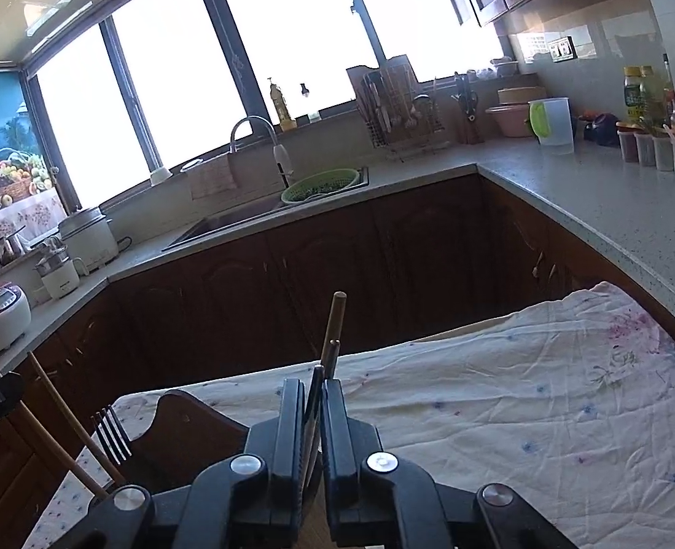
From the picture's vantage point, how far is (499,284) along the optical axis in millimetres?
1172

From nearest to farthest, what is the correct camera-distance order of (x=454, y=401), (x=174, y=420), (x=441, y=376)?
(x=174, y=420)
(x=454, y=401)
(x=441, y=376)

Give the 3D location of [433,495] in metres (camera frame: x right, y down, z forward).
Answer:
(0.021, 0.045, 0.067)

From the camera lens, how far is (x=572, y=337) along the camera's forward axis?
368 millimetres

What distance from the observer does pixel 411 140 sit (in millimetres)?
1432

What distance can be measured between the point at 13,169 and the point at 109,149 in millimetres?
622

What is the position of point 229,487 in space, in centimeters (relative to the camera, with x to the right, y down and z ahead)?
(-2.2, 4.5, 6.8)

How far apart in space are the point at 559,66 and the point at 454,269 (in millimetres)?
991

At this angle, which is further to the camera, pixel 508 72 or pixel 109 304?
pixel 508 72

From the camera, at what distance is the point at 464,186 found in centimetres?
111.6

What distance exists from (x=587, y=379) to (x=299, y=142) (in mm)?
1528

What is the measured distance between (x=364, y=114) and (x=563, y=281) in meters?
1.047

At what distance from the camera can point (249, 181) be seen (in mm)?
1691

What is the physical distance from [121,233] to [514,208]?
1.926 meters

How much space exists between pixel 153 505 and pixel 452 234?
1210mm

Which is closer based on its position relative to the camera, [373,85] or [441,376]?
[441,376]

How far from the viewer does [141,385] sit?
137.3 centimetres

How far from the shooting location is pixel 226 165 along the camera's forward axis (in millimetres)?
1673

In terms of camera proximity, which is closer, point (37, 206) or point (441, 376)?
point (441, 376)

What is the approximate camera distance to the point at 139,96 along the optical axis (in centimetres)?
175.0

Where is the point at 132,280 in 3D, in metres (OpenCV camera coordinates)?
(-0.801, 0.015, 1.330)

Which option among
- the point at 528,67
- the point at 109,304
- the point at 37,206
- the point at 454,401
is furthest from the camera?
the point at 37,206

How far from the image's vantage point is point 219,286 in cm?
131.8
